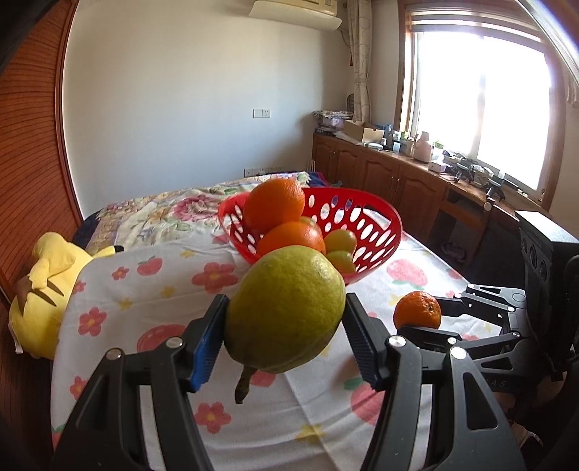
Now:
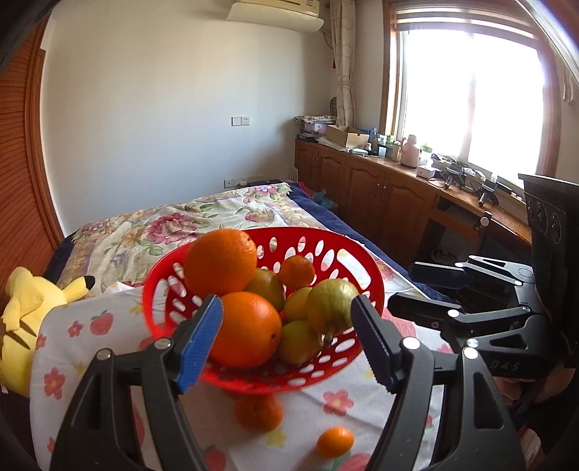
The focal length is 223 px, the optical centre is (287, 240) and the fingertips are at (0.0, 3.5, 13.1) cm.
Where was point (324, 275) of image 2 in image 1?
[353, 224]
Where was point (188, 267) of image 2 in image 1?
[248, 207]
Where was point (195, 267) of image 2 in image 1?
[258, 203]
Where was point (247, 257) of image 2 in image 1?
[300, 198]
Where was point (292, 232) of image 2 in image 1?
[327, 191]
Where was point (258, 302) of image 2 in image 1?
[310, 228]
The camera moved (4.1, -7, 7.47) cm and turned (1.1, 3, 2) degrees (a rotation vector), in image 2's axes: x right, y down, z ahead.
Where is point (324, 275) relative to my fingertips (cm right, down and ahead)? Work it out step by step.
In image 1: (353, 224)
Lens distortion: small
With the camera's turn undone = (353, 224) rotated by (-1.1, -3, -2) degrees = (340, 226)
Shift in y = 226 − 275 = -49 px
Pixels from centre = 226 − 240 = -14 px
Depth = (focal length × move down − pixels from centre × move ahead) ÷ shift = (223 × (-7) − (-14) × 7.47) ÷ (-49) = (-1561 − (-104.58)) ÷ (-49) = -1456.42 ÷ (-49) = 29.7 cm
Right of the camera = (x − centre x) × depth ÷ focal length = (324 − 287) × 29.7 ÷ 223 = 4.9 cm
Down from the camera = (y − centre y) × depth ÷ focal length = (275 − 240) × 29.7 ÷ 223 = 4.7 cm
Offset = (right, down, depth) − fingertips = (4.9, 4.7, 29.7) − (0.0, 3.5, 13.1) = (4.9, 1.2, 16.6) cm
Is that point where the fingertips would close? no
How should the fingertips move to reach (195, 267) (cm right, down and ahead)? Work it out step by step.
In image 1: (258, 203)
Lens distortion: small
With the camera's turn undone = (258, 203) rotated by (-1.1, -3, -2) degrees = (245, 208)
Shift in y = 208 − 267 = -59 px
Pixels from centre = 208 − 240 = -32 px
Depth = (focal length × move down − pixels from centre × move ahead) ÷ shift = (223 × (-7) − (-32) × 7.47) ÷ (-59) = (-1561 − (-239.04)) ÷ (-59) = -1321.96 ÷ (-59) = 22.4 cm
Right of the camera ≈ -9.9 cm
Down from the camera ≈ 2.9 cm
Offset = (right, down, depth) − fingertips = (-9.9, 2.9, 22.4) − (0.0, 3.5, 13.1) = (-9.9, -0.6, 9.3) cm
Is that point where the fingertips would close? no
